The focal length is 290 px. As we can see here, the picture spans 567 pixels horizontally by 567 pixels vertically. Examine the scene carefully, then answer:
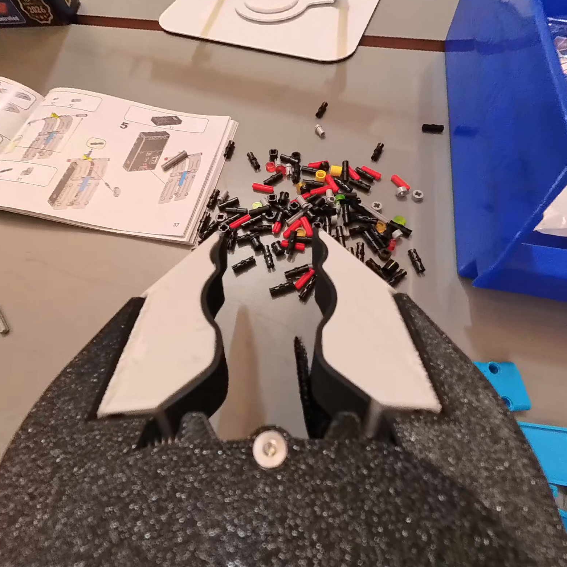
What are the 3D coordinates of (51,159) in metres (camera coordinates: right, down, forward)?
(-0.180, -0.096, 0.213)

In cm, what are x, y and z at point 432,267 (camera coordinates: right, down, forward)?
(9.6, -1.1, 19.3)

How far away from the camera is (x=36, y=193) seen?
0.20 metres

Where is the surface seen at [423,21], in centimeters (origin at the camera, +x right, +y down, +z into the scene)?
(15.0, -28.3, 30.0)

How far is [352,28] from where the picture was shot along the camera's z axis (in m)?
0.29

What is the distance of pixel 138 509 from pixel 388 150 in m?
0.26

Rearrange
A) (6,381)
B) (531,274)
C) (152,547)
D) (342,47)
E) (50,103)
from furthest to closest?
(342,47)
(50,103)
(6,381)
(531,274)
(152,547)

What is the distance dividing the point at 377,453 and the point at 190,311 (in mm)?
59

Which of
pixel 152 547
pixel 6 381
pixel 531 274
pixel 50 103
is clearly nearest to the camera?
pixel 152 547

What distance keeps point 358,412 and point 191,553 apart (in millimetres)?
40

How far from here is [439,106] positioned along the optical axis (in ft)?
0.82

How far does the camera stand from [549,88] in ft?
0.37

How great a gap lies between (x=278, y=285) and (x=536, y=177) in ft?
0.43

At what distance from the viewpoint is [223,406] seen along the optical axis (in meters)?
0.16

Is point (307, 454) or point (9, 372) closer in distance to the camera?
point (307, 454)

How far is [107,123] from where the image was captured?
0.23 m

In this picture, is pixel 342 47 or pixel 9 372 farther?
pixel 342 47

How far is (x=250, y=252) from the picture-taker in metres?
0.20

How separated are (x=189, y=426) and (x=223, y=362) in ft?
0.07

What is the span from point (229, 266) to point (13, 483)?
0.15 meters

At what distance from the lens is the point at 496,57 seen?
0.16 m

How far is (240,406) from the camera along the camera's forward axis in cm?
16.3
